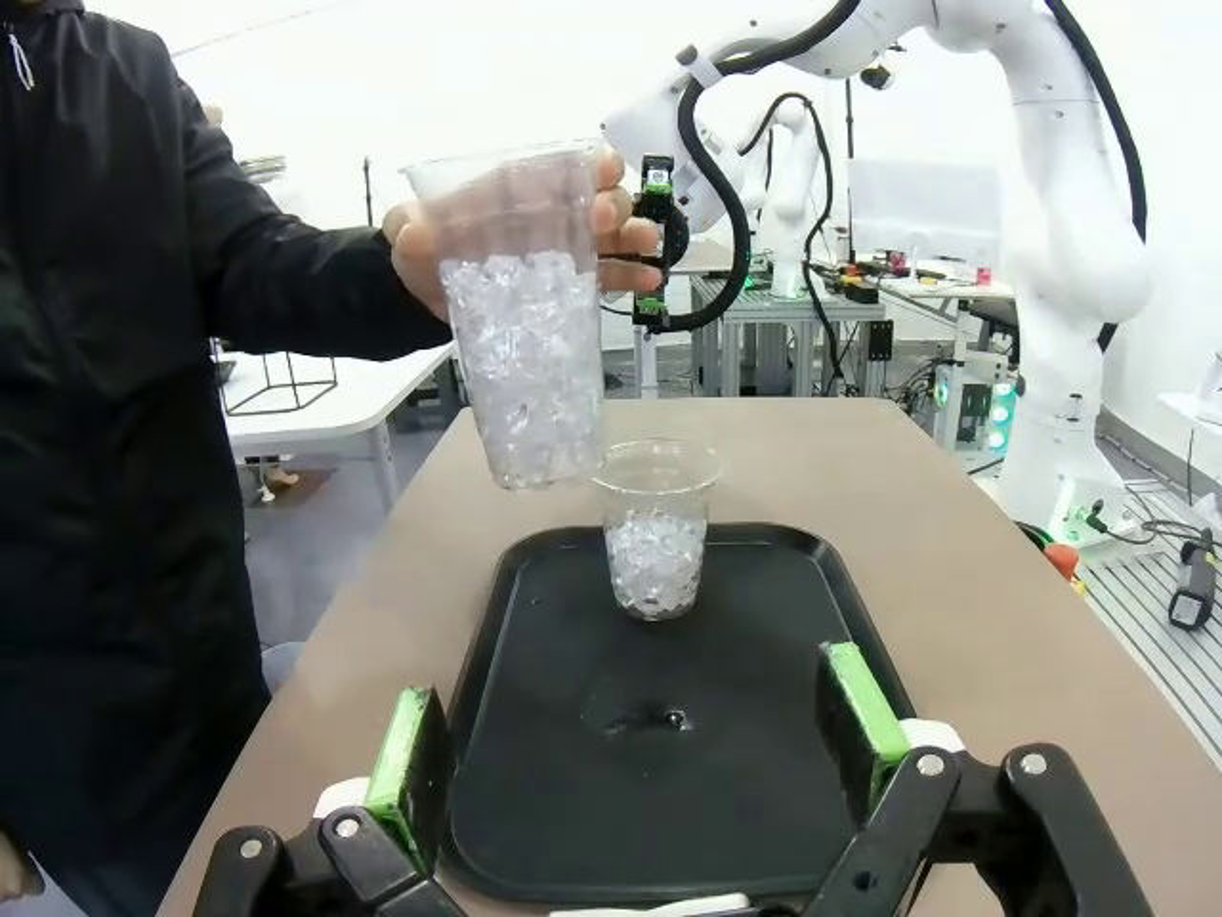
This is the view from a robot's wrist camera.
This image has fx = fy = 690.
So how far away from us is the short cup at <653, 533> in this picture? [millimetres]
Its depth is about 433 millimetres.

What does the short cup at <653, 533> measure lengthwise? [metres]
It comes to about 0.126 metres.

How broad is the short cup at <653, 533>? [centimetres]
6.6 centimetres or so.

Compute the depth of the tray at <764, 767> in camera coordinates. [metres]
0.346 metres or so.

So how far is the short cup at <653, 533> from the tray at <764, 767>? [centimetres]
Around 15.9 centimetres.

